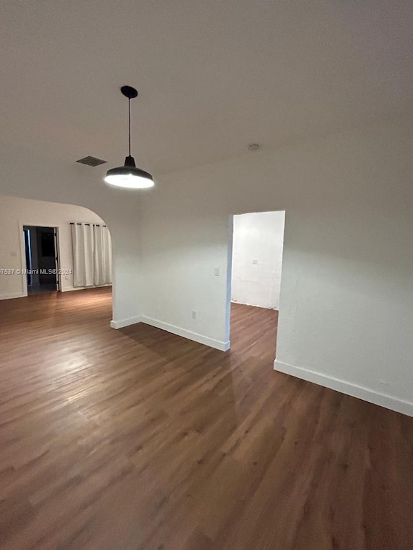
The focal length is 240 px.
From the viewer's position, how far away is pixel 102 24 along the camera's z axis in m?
1.32

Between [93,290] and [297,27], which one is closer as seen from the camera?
[297,27]

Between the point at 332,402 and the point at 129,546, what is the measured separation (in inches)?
85.0

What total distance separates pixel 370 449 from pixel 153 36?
3303 mm

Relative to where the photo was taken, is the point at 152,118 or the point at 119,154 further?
the point at 119,154

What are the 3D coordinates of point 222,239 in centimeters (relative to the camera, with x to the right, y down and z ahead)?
(23, -52, 357)

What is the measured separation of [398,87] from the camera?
6.00 feet

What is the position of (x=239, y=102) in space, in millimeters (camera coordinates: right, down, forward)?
(280, -1456, 2055)

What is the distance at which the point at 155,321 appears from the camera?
15.3 ft

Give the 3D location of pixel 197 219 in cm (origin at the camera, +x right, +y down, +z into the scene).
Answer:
(-14, -87, 380)

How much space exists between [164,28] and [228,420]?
9.59 ft

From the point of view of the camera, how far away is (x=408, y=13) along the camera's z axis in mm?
1242

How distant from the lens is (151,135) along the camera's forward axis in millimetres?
2669

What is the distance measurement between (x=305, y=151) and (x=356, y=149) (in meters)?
0.50

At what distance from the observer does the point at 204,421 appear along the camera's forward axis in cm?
226

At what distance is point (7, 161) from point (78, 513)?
12.4ft

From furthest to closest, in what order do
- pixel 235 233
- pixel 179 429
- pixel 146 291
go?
1. pixel 235 233
2. pixel 146 291
3. pixel 179 429

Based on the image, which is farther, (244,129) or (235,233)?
(235,233)

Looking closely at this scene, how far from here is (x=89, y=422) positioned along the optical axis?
2200 millimetres

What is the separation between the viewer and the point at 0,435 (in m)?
2.02

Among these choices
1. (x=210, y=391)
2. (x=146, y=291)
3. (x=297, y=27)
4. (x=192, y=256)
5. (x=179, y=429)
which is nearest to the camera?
(x=297, y=27)

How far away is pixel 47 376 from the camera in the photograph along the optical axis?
2.91m

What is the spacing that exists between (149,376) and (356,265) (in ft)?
8.74
